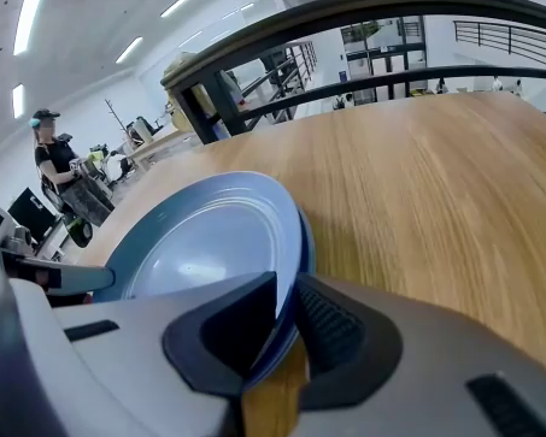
- Which is the more distant of point (275, 136) and point (251, 87)?
= point (251, 87)
- Which sits further from the lens, point (379, 52) or point (223, 154)?
= point (379, 52)
- How far off is point (251, 87) from point (240, 120) in cm? Round it.
= 62
- depth from camera for point (240, 120)
Report lengths in cm. Round it.
= 57
- Are the camera and point (399, 114) separated by more than 60 centimeters?
= No.
- What distance is point (338, 19) from the camera at in cm? Round it.
= 25
- How far does point (338, 19) sit from point (223, 154) in cm? Round it.
= 44
